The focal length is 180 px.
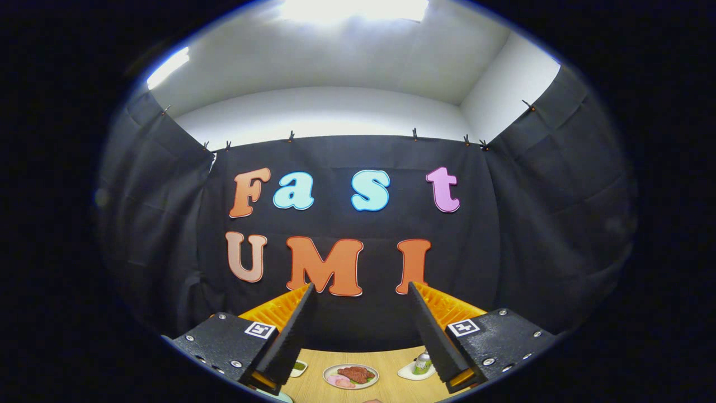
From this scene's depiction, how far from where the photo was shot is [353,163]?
918 millimetres

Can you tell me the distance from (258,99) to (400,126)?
1.663 m

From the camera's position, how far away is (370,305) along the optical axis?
27.41 inches

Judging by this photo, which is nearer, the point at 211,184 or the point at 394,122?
the point at 211,184

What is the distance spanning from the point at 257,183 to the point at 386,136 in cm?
80.0

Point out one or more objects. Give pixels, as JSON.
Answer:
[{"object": "plate", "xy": [279, 397]}, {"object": "small green bottle", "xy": [423, 362]}, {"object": "wooden table", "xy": [386, 358]}]

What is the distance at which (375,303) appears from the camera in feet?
2.298

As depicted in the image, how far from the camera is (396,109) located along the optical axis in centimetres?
169.3

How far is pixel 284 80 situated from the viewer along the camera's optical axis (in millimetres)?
1568

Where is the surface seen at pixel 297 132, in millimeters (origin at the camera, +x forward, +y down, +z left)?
(1088, -587, 437)

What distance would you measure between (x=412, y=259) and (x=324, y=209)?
18.73 inches

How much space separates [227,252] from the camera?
2.515ft

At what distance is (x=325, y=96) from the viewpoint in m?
1.634

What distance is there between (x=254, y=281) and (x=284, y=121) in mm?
1541

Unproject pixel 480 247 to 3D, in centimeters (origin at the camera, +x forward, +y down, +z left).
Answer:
(77.5, 22.7, -60.1)

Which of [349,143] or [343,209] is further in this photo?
[349,143]

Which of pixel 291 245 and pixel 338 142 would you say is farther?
pixel 338 142

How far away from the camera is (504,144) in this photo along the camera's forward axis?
0.785m
